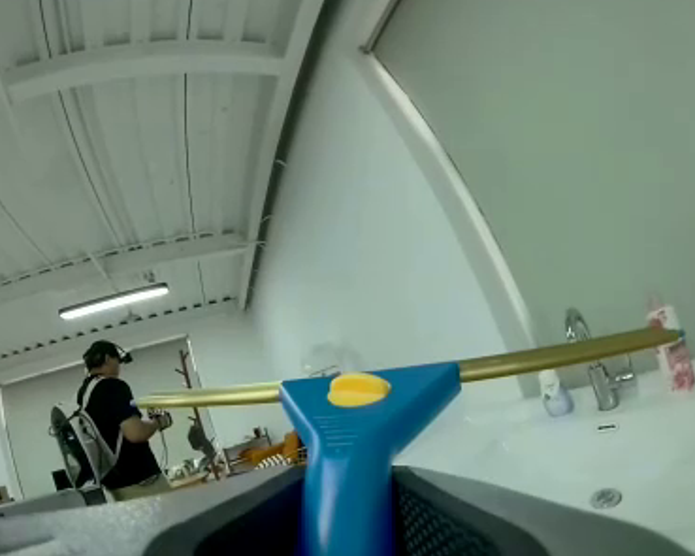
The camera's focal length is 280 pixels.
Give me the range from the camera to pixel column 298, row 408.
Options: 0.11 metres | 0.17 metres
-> 0.11 metres
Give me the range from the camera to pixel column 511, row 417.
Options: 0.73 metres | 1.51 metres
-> 0.73 metres
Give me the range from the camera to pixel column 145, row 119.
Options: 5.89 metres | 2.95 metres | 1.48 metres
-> 1.48 metres
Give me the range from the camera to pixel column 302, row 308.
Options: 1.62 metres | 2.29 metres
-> 2.29 metres
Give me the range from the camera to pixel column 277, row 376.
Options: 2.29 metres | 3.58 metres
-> 3.58 metres
